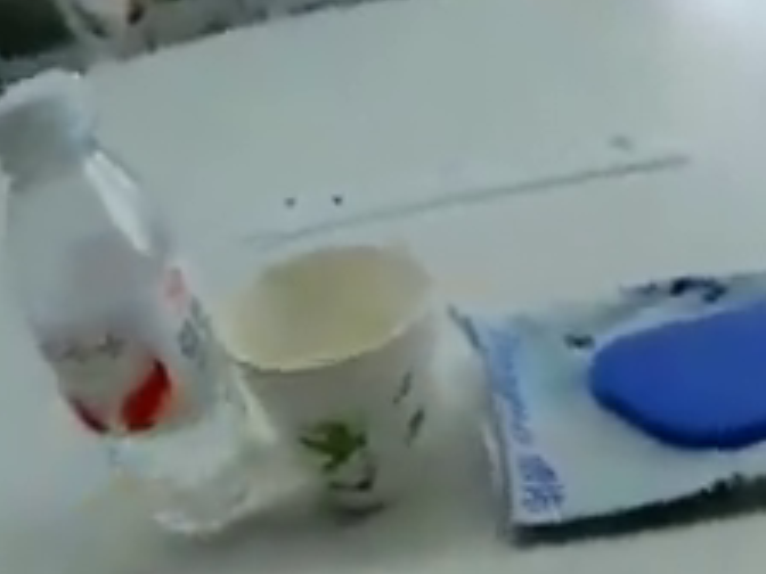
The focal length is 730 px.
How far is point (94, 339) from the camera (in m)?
0.20
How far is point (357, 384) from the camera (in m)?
0.22
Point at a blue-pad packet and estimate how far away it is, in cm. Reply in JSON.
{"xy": [576, 462], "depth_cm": 26.8}
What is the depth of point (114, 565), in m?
0.26
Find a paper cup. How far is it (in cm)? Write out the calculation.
Pixel: (333, 326)
Endpoints: (328, 251), (328, 503)
Size in the image = 503 - 251 = 252 px
Real size ≈ 9.3 cm
Distance from the camera = focal length × real size / size in the image = 730 × 9.3 / 252 = 26.9 cm
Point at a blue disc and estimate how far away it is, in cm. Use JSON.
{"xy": [736, 377], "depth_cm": 28.5}
